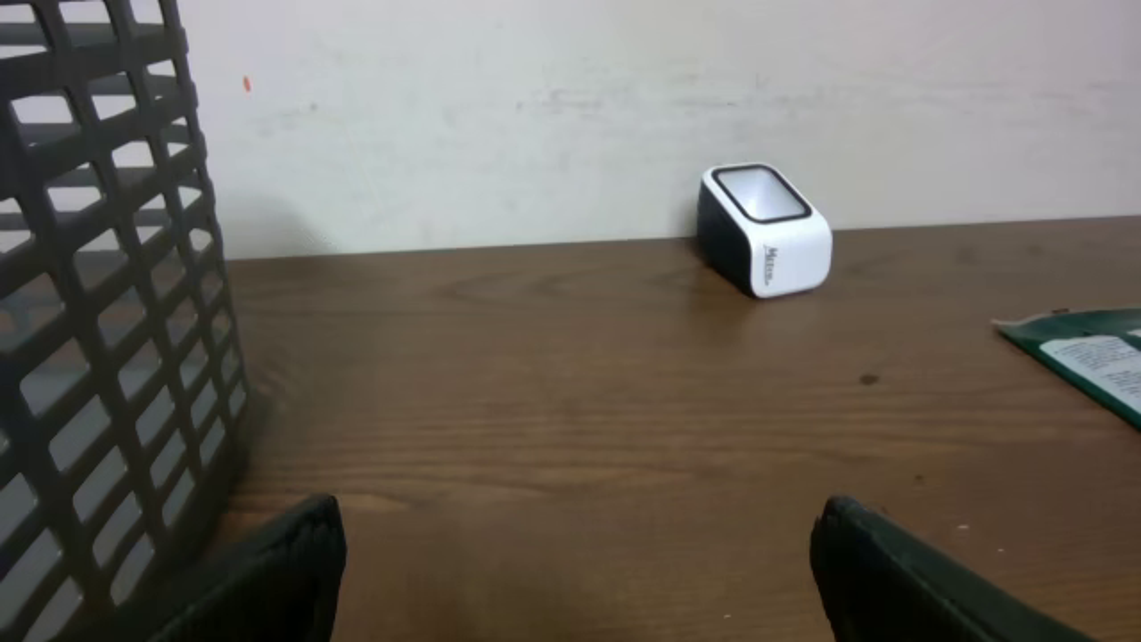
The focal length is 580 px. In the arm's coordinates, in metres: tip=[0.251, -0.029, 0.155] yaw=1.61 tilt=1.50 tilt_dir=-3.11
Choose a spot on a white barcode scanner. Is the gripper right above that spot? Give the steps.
White barcode scanner: at (767, 227)
Spot straight below the gripper: below the image
Offset right in the image ≈ 0.167 m
Offset up in the image ≈ 0.404 m
Image right, in the arm's axes = (cos(yaw), sin(yaw)) = (cos(1.61), sin(1.61)) = (-0.039, 0.999)
Image up, in the arm's axes = (-sin(yaw), cos(yaw)) = (-0.999, -0.039)
Move = offset right × image right + offset up × image up = 0.167 × (-0.039, 0.999) + 0.404 × (-0.999, -0.039) = (-0.410, 0.151) m
Goal = tip + move = (0.251, -0.029) + (-0.410, 0.151) = (-0.159, 0.122) m
Distance to move = √((-0.410)² + 0.151²) = 0.437 m
Lined up (within 0.02 m)? 0.437 ≥ 0.02, so no
